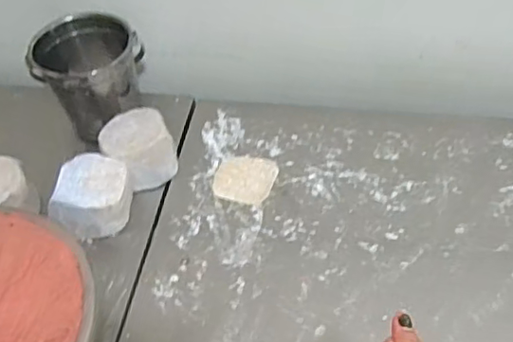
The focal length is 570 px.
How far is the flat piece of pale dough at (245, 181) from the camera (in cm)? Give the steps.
Edge pixels: (212, 181), (275, 181)
True span ≈ 8.5 cm
Apparent span = 275 − 212 = 63 px
Depth = focal length × true span ÷ apparent span = 570 × 8.5 ÷ 63 = 76.9 cm
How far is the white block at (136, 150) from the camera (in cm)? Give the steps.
Edge pixels: (121, 113), (157, 188)
True span ≈ 11.2 cm
Apparent span = √((157 − 121)² + (188 − 113)²) = 83 px
Depth = focal length × true span ÷ apparent span = 570 × 11.2 ÷ 83 = 76.9 cm
